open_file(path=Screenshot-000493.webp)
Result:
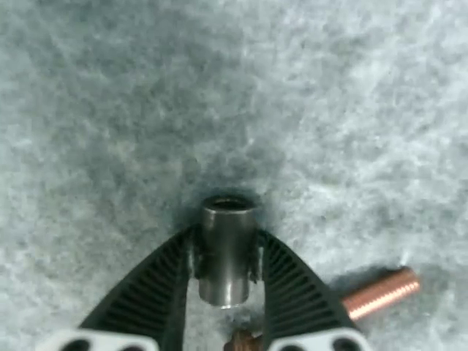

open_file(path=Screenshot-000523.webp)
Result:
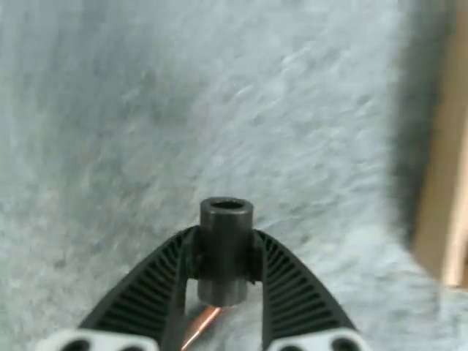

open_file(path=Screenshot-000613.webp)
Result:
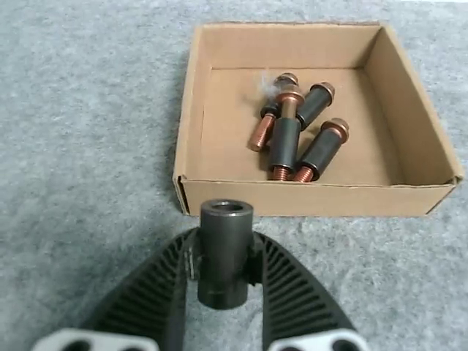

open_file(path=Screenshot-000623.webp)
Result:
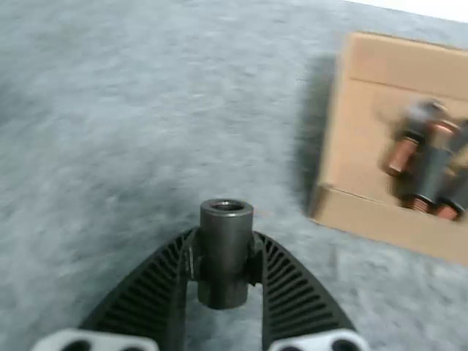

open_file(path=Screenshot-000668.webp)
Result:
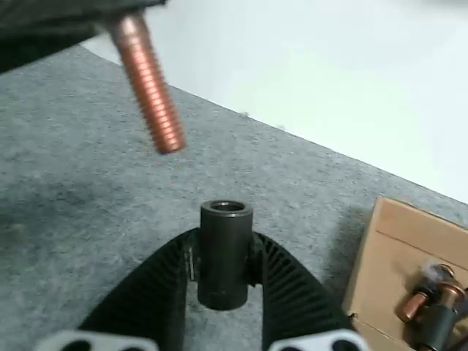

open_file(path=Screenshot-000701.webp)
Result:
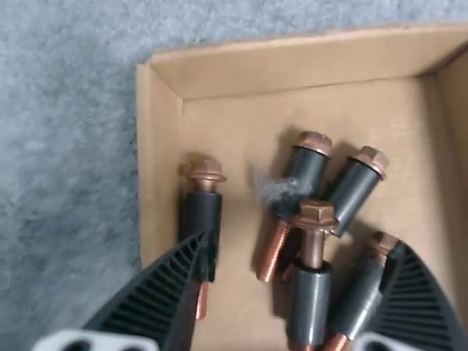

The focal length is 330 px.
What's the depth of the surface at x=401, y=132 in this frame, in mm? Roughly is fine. That's 175 millimetres.
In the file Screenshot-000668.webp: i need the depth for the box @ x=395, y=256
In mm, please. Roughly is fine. Looks like 316 millimetres.
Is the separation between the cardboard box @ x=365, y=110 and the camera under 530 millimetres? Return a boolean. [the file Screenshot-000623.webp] true
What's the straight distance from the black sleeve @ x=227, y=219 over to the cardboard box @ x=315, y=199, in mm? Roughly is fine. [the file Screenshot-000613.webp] Estimated: 93 millimetres.
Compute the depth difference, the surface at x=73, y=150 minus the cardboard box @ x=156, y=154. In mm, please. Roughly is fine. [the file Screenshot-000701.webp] Close to 42 millimetres.
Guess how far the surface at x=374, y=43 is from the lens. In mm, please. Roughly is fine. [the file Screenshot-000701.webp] 146 millimetres or so.
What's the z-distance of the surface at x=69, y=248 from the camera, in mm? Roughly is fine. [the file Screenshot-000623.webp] It's about 190 millimetres away.
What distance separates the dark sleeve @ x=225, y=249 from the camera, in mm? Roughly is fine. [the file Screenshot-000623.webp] Somewhere near 112 millimetres.
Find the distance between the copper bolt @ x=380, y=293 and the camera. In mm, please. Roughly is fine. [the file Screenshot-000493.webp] Looks like 120 millimetres.
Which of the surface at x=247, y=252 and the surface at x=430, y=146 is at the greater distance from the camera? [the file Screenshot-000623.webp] The surface at x=430, y=146 is the farther one.
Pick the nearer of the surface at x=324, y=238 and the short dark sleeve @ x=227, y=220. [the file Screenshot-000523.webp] The nearer one is the short dark sleeve @ x=227, y=220.
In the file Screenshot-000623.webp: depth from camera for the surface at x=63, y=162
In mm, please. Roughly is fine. Roughly 227 millimetres.
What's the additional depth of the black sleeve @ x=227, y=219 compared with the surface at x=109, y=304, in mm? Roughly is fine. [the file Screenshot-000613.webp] Close to 29 millimetres.
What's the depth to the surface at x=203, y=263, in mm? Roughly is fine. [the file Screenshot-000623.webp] Maybe 116 millimetres.
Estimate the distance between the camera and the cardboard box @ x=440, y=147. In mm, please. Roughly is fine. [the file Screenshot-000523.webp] It's roughly 170 millimetres from the lens.
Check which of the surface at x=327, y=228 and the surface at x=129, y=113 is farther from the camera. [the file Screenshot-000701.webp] Farther: the surface at x=129, y=113
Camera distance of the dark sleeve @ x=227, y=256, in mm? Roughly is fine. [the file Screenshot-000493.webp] It's about 108 millimetres away.
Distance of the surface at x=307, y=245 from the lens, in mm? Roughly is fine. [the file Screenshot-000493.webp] About 120 millimetres from the camera.
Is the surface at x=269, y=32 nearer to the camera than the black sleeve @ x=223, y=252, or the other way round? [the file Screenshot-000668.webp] The black sleeve @ x=223, y=252 is the nearer one.
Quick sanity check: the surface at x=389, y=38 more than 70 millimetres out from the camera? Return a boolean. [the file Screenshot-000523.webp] true
